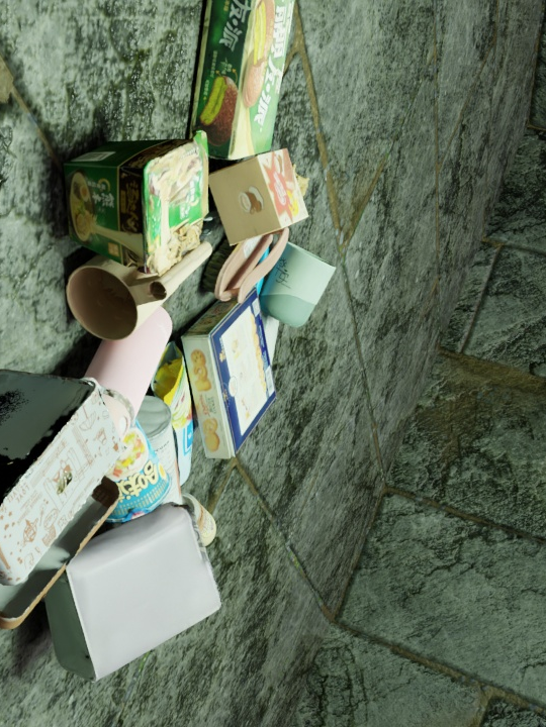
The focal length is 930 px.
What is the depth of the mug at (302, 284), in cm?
138.3
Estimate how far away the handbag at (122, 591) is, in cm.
110.0
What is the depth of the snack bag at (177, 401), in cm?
122.1
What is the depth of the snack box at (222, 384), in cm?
126.9
